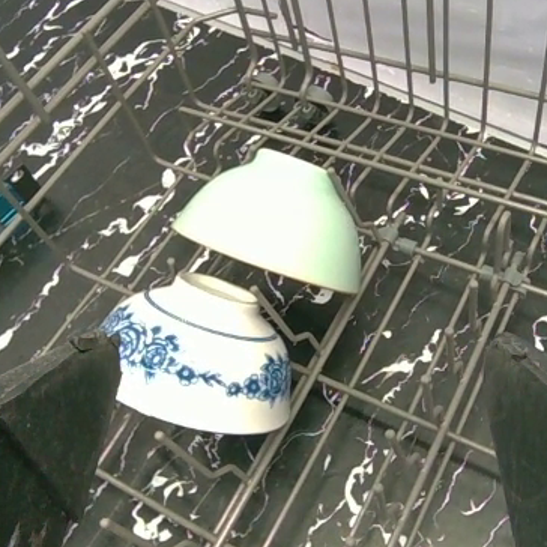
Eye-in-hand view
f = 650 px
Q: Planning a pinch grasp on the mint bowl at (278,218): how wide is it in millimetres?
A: 95 millimetres or so.
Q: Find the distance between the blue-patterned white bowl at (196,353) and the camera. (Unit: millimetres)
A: Close to 314 millimetres.
